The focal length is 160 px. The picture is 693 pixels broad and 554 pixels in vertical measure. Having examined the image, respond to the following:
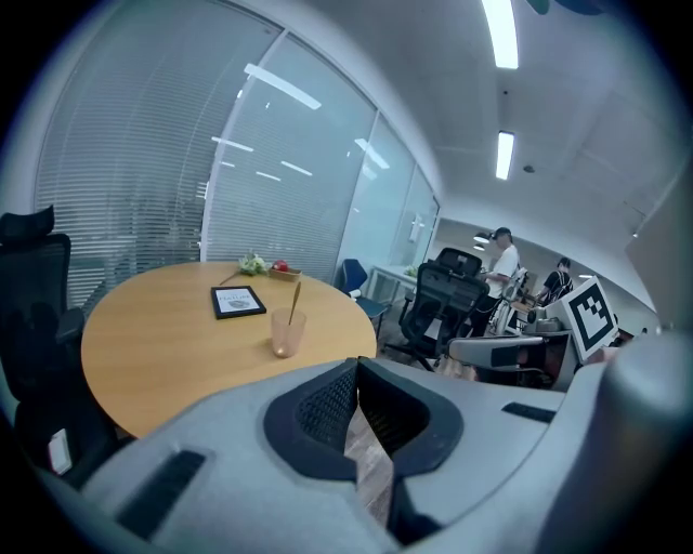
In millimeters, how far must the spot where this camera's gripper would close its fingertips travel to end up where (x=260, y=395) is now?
70

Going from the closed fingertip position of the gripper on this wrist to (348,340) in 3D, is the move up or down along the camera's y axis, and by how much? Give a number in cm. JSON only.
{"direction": "down", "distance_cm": 14.0}

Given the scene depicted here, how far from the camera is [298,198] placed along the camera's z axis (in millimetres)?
1060

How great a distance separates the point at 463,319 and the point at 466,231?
12.761 ft

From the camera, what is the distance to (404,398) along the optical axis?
0.064 m

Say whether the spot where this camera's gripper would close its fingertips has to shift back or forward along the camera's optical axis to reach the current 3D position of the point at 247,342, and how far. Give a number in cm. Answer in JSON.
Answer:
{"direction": "forward", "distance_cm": 23.9}

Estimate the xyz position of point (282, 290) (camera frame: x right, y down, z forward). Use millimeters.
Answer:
(-303, 59, 692)

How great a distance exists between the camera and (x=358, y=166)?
4.362 feet

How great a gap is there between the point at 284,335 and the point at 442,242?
4.736 metres

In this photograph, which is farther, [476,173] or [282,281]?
[476,173]

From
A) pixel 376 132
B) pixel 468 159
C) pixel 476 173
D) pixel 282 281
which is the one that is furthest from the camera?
pixel 476 173

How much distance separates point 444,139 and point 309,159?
289.9cm

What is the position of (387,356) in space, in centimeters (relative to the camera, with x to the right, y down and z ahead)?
(35.9, 78.1, 149.8)

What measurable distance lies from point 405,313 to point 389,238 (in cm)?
109.9

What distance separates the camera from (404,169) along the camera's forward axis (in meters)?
1.874

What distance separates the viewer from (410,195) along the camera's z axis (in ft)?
7.293

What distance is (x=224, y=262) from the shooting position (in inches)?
32.49

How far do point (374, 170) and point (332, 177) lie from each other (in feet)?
1.826

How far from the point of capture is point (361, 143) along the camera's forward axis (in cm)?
124.2

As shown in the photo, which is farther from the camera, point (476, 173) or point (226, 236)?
point (476, 173)

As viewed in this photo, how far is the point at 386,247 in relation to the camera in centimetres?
216.6

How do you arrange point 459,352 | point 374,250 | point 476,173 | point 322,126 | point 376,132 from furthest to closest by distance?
point 476,173 → point 374,250 → point 376,132 → point 322,126 → point 459,352

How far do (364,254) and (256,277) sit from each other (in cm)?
129.8

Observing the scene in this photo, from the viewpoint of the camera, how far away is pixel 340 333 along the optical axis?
0.504 m

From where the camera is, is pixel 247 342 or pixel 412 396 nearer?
pixel 412 396

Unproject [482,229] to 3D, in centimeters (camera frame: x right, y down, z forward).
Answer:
(321.2, -115.8, 328.1)

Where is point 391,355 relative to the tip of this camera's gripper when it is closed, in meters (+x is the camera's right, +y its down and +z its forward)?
(0.400, 0.730, 1.410)
